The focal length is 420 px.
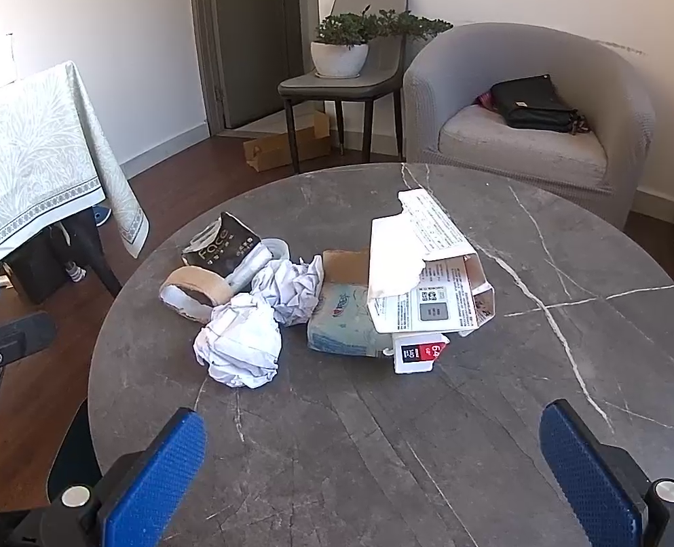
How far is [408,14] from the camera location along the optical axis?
1.327m

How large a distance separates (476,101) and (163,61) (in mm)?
1706

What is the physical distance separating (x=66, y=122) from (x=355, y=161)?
1.387m

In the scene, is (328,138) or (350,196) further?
(328,138)

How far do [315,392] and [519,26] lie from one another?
1.552 meters

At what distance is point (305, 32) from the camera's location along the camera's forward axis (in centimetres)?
265.5

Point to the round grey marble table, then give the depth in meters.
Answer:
[406, 474], 0.188 meters

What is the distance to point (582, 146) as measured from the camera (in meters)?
0.986

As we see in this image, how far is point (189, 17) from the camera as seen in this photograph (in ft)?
6.489

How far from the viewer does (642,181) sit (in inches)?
52.44

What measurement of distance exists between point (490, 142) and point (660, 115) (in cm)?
85.2

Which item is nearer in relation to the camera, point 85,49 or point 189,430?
point 189,430

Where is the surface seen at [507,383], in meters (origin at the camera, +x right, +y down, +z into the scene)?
(0.100, 0.065, 0.226)

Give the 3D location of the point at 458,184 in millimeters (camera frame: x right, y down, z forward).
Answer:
(134, -101, 443)

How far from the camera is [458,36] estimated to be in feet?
3.890

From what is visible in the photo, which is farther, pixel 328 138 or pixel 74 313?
pixel 328 138

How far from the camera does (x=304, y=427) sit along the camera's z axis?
0.216 meters

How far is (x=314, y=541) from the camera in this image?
16.2cm
